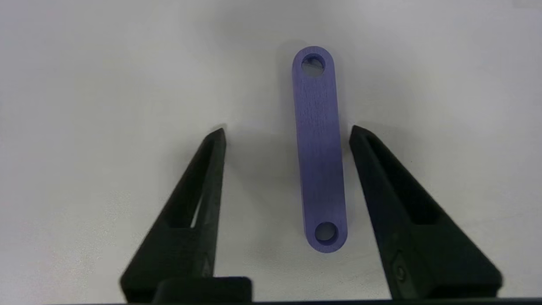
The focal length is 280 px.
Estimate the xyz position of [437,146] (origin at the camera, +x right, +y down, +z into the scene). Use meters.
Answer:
(0.070, -0.003, 0.120)

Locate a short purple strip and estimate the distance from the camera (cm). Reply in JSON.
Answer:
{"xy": [319, 150], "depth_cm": 11.4}

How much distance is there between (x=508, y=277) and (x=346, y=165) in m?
0.082

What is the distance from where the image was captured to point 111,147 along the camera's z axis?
0.404 feet

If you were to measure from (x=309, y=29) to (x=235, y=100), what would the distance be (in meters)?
0.044

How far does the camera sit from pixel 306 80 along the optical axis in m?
0.114

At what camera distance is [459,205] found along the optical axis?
0.392ft

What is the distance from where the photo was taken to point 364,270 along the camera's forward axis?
121 mm

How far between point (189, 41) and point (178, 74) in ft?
0.050

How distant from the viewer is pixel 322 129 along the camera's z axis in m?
0.114

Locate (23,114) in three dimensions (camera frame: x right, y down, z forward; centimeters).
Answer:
(-11.1, -1.7, 12.4)

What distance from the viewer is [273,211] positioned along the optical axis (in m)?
0.121

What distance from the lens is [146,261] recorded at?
0.214 ft

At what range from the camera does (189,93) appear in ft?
0.401

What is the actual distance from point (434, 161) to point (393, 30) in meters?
0.059
